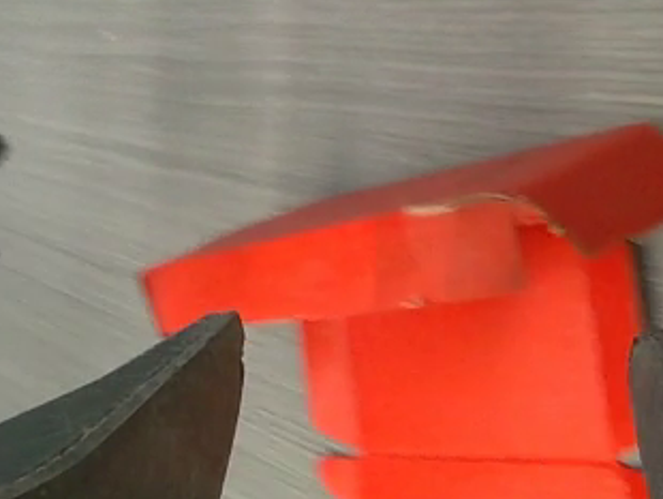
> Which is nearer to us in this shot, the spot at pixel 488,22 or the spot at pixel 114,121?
spot at pixel 488,22
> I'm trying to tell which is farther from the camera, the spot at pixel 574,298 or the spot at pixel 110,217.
spot at pixel 110,217
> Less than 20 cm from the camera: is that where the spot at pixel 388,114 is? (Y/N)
N.
